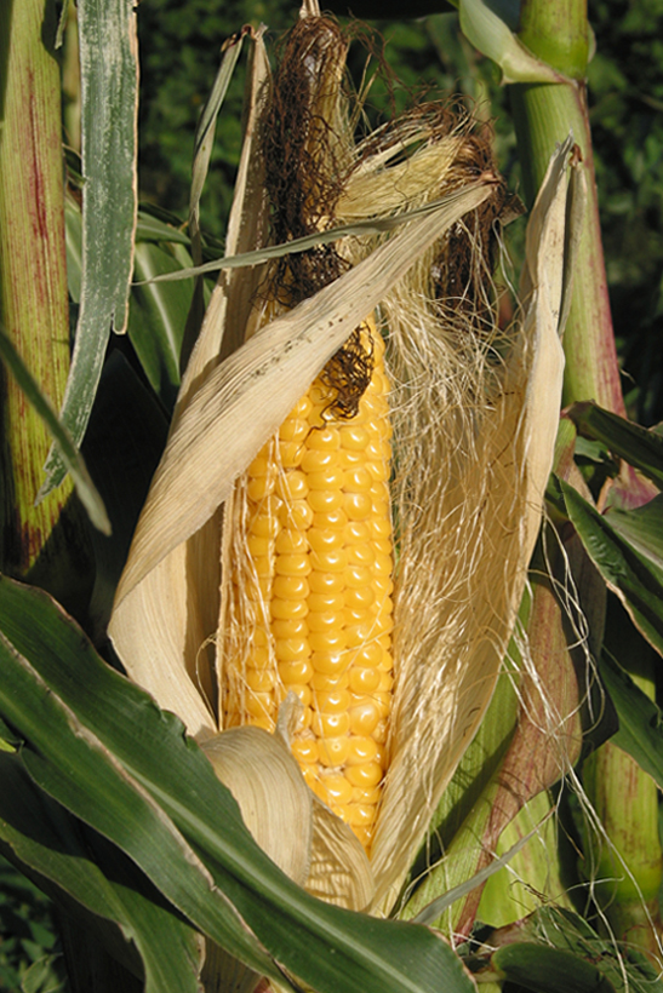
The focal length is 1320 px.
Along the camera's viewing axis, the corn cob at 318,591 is 383 mm out.
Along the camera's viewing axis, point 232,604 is 388 mm out.
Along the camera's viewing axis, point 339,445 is 385 mm out.
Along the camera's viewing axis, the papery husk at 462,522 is 414 mm out.
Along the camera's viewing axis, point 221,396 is 354 mm out.
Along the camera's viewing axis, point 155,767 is 325 mm out.
